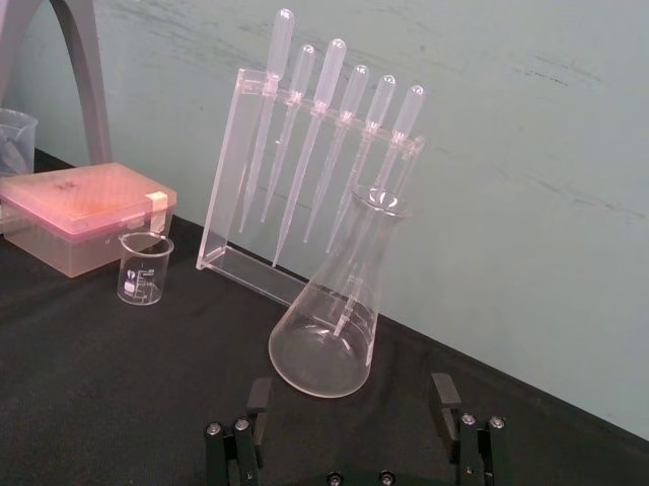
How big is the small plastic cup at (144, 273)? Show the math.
True size ≈ 6.0 cm
Edges: (143, 305), (147, 232)
Size in the image = √((147 − 143)² + (305 − 232)²) = 73 px
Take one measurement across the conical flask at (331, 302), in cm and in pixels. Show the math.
True size ≈ 15.8 cm
Edges: (310, 393), (360, 186)
Size in the image = √((360 − 310)² + (393 − 186)²) = 213 px
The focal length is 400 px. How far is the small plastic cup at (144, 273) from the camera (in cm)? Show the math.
Distance = focal length × true size / size in the image = 400 × 6.0 / 73 = 32.9 cm
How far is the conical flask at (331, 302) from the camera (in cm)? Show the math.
Distance = focal length × true size / size in the image = 400 × 15.8 / 213 = 29.7 cm
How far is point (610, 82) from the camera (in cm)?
50.6
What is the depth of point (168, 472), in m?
0.22
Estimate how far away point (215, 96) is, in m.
0.69
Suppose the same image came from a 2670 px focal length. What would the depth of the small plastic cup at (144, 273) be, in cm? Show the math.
Distance = focal length × true size / size in the image = 2670 × 6.0 / 73 = 219.5 cm
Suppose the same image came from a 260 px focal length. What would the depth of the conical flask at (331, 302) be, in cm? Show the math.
Distance = focal length × true size / size in the image = 260 × 15.8 / 213 = 19.3 cm
